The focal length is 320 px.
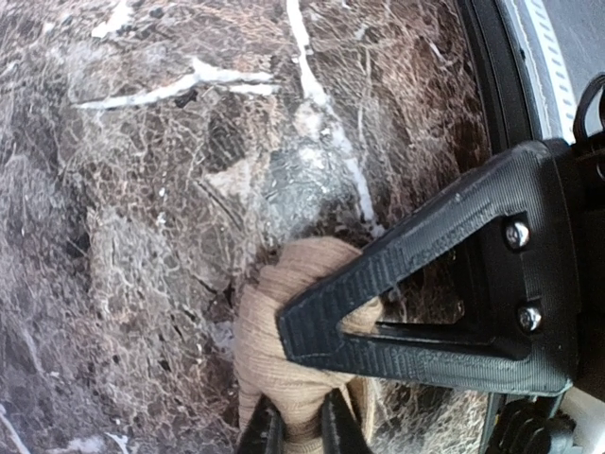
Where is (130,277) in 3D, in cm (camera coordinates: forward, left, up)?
(9.6, 5.3, -1.6)

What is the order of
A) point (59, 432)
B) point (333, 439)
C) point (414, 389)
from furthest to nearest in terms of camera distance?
point (414, 389), point (59, 432), point (333, 439)

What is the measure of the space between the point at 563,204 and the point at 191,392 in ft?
0.415

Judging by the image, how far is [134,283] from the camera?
96mm

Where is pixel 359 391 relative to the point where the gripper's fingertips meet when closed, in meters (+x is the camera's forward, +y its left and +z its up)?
(0.005, -0.019, 0.000)

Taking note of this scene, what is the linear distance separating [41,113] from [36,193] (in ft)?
0.094

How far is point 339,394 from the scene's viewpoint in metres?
0.083

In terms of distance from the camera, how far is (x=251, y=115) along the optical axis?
10.8 centimetres

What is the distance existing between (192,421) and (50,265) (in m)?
0.074

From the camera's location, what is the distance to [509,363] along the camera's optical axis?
0.212ft

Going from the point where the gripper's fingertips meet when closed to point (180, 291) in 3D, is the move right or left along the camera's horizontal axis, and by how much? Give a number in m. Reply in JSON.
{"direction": "left", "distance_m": 0.040}

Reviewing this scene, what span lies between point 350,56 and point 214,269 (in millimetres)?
98

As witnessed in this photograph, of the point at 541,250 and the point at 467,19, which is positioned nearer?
the point at 541,250

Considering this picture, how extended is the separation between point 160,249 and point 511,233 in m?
0.102

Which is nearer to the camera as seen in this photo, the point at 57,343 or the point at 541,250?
the point at 541,250

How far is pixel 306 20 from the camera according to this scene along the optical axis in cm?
11.4

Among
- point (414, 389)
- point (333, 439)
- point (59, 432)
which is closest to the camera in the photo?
point (333, 439)

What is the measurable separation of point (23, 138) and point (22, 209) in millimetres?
25

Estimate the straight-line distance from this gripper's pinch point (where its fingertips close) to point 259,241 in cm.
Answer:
5.4

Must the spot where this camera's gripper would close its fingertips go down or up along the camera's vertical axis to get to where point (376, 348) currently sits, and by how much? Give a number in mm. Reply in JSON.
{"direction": "up", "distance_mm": 23}

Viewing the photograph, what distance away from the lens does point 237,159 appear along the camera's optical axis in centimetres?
10.6

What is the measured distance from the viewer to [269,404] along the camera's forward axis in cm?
7.8

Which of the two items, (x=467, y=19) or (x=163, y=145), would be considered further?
(x=467, y=19)

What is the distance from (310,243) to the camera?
0.091 m

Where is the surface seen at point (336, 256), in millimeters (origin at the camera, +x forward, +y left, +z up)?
(85, -11, -8)

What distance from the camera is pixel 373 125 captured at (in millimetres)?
122

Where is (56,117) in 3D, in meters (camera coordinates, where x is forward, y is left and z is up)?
(0.087, 0.083, 0.038)
